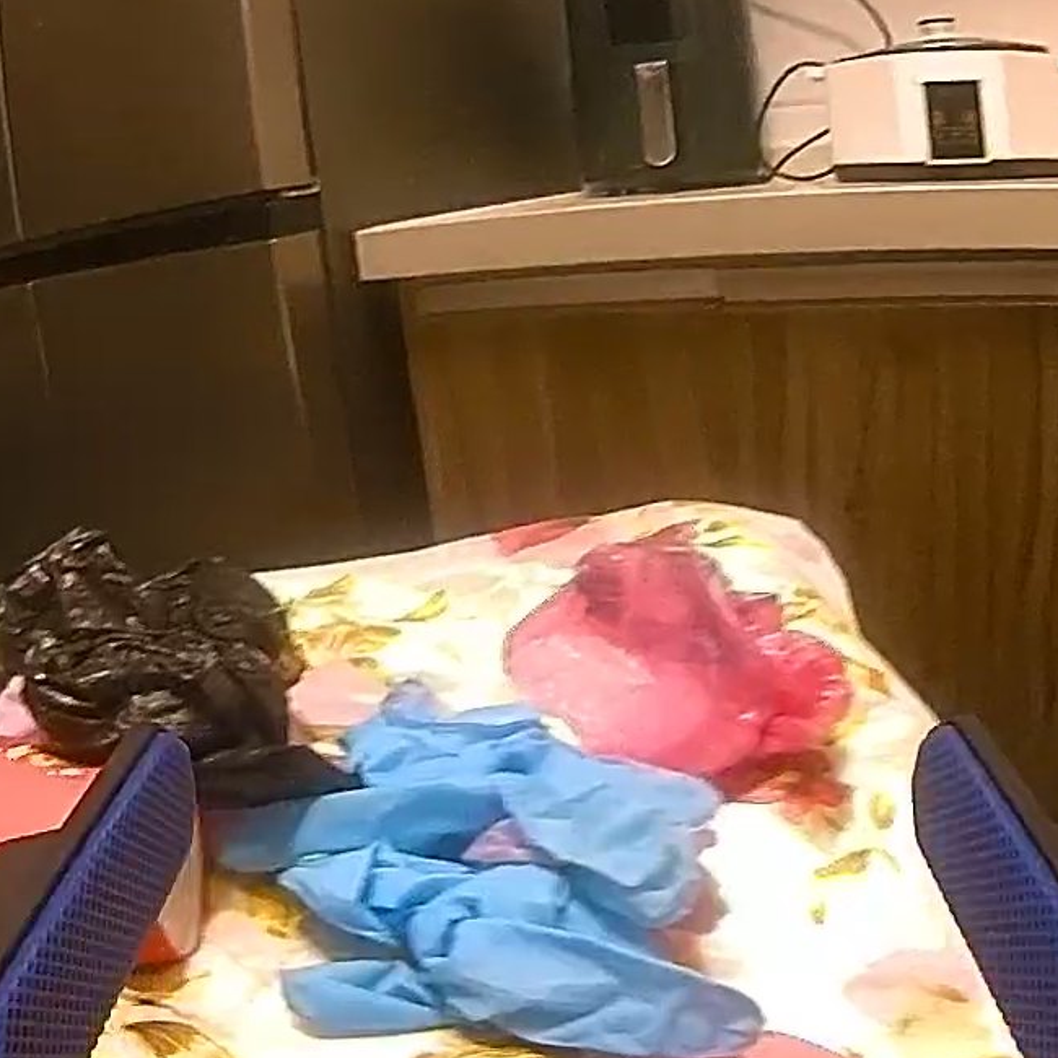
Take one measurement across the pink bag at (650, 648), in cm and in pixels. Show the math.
True size ≈ 9.0 cm
Endpoints: (569, 581), (778, 756)
Size in the image = √((778 − 569)² + (756 − 581)²) = 273 px
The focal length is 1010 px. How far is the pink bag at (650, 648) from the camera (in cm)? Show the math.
Depth = focal length × true size ÷ size in the image = 1010 × 9.0 ÷ 273 = 33.3 cm
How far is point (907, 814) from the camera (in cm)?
28.7
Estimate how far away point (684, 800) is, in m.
0.240
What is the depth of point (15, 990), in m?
0.070
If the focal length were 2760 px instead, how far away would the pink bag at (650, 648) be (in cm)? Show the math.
Depth = focal length × true size ÷ size in the image = 2760 × 9.0 ÷ 273 = 91.0 cm
